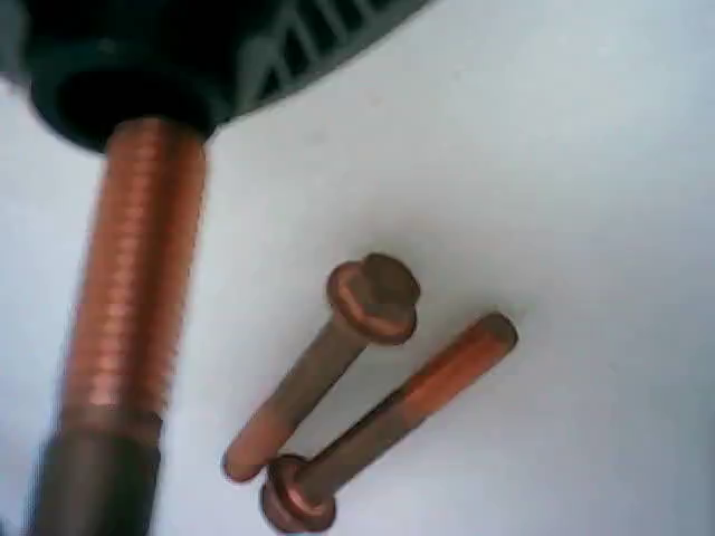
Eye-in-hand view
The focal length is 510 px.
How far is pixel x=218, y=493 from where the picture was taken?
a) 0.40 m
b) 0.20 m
b

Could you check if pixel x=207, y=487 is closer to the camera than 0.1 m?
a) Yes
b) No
b

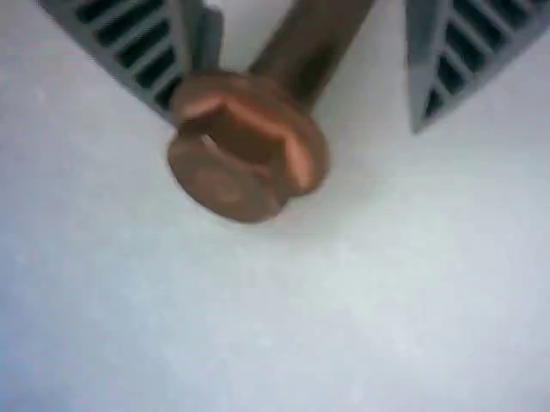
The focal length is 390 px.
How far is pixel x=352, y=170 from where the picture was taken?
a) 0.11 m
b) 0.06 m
a

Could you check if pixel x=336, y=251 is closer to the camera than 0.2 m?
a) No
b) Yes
b

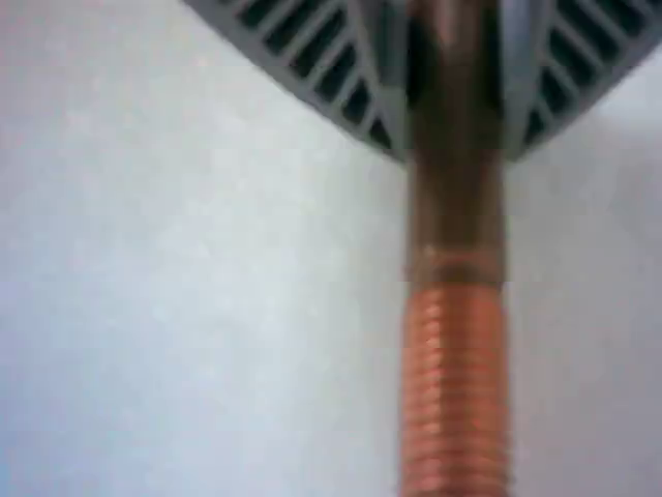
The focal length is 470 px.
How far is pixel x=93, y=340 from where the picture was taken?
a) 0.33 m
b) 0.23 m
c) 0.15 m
c

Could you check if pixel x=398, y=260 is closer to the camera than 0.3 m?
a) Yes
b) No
a

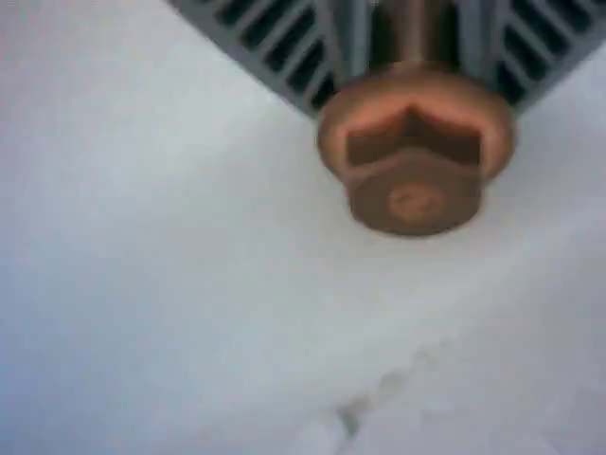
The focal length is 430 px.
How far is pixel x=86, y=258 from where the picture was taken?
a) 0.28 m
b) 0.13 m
b

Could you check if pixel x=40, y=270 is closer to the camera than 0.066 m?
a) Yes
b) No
b

